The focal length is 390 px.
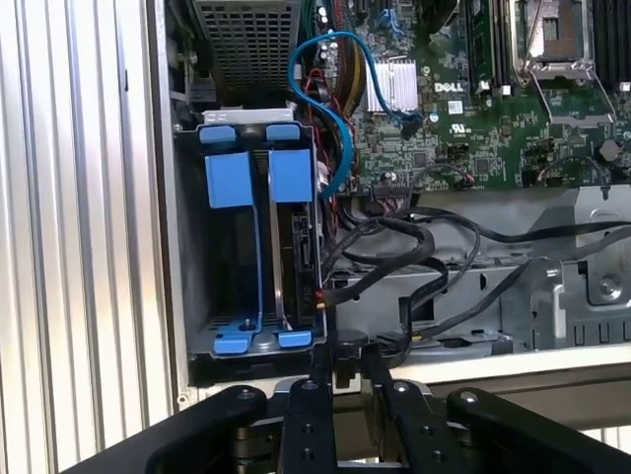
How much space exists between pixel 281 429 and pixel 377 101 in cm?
30.1

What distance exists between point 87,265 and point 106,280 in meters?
0.021

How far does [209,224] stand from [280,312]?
10.4cm

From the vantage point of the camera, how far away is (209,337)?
20.7cm

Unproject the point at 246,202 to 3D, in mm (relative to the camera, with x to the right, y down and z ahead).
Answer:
(-34, -20, 196)

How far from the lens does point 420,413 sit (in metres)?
0.096

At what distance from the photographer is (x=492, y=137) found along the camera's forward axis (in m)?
0.353

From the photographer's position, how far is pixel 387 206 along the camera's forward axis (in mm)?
338

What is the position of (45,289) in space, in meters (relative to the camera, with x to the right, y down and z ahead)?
(-0.228, 0.040, 0.327)

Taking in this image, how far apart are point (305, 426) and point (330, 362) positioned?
5.1cm

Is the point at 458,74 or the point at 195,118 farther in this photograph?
the point at 458,74

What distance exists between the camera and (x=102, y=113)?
334mm

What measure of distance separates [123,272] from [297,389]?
27.4 centimetres

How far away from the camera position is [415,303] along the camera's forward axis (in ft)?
0.853

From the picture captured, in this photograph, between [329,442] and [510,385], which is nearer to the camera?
[329,442]

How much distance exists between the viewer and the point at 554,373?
0.200m

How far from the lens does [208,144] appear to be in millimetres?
192

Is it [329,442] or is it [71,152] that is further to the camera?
[71,152]

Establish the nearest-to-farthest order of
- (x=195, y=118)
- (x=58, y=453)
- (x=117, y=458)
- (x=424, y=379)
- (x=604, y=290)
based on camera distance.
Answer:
(x=117, y=458), (x=424, y=379), (x=195, y=118), (x=604, y=290), (x=58, y=453)

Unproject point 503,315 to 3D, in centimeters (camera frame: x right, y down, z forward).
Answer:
(13.0, 5.0, 26.7)

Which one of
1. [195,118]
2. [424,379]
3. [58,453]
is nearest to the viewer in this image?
[424,379]

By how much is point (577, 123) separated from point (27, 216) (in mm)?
468

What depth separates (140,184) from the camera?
0.338 metres
